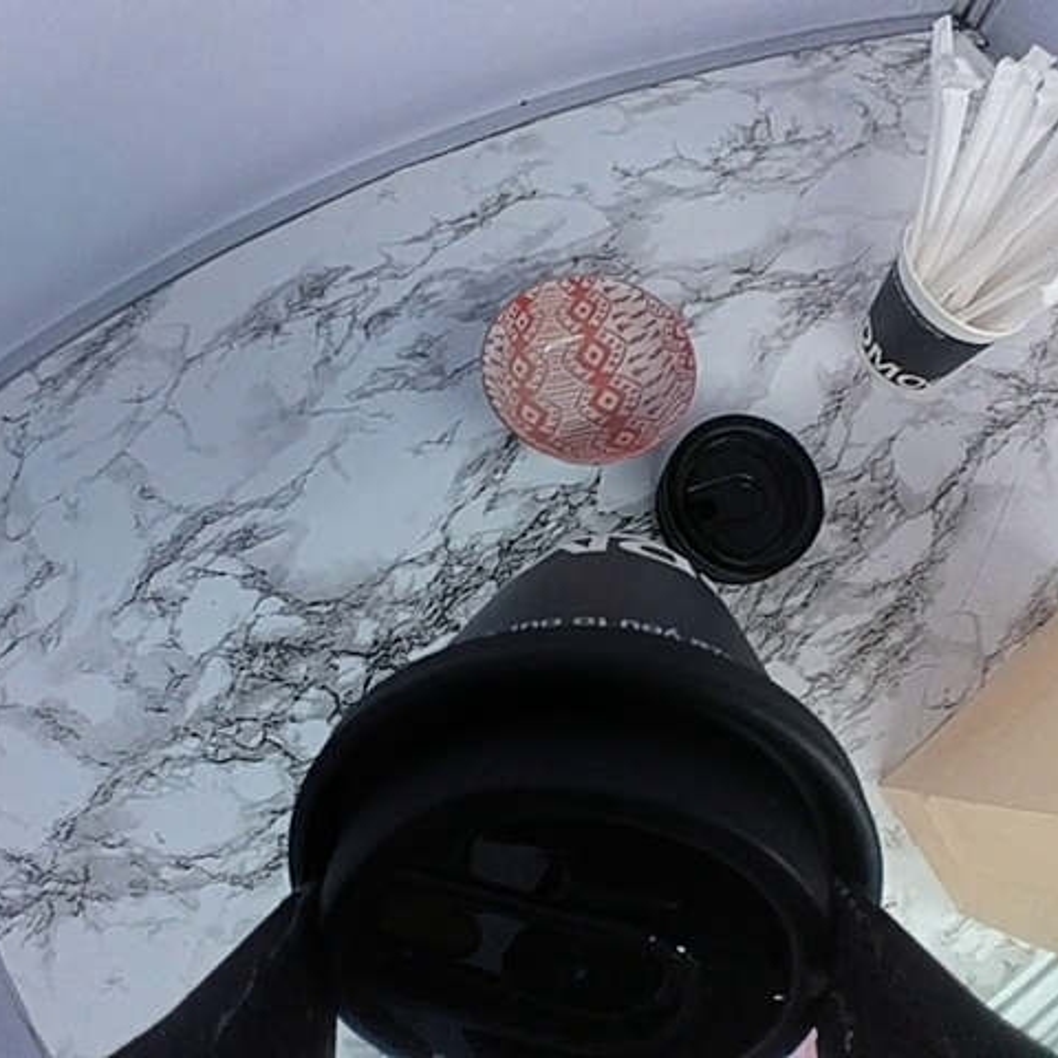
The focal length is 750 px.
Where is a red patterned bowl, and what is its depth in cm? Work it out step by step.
Location: (589, 366)
Endpoints: (481, 369), (697, 369)
Span in pixels = 697 - 481 = 216 px
Actual span: about 12.0 cm
Distance from the camera = focal length * actual span / span in pixels = 750 * 12.0 / 216 = 41.7 cm
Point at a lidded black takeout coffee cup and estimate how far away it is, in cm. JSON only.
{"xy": [585, 818], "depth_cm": 7.7}
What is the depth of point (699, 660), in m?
0.087
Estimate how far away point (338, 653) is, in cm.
40.9
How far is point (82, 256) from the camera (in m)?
0.433
